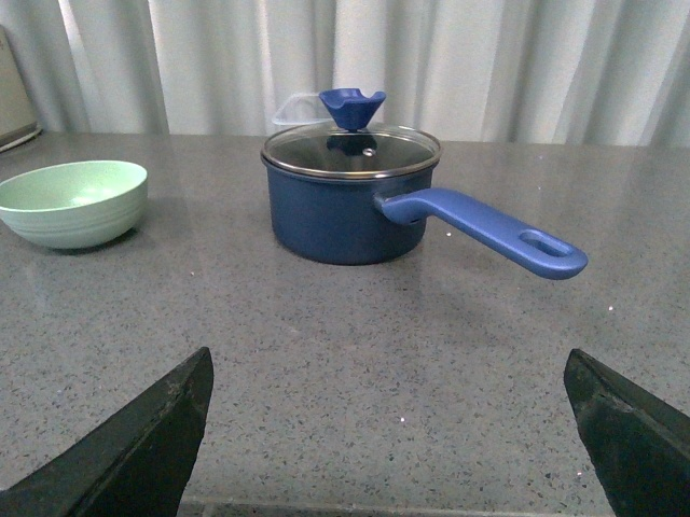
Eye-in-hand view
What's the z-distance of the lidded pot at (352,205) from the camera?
14.2 inches
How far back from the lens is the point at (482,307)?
13.5 inches
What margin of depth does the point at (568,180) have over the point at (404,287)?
9.2 inches
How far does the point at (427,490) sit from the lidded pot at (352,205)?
8.7 inches
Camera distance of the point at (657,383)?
10.8 inches
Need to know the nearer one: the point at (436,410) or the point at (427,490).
the point at (427,490)
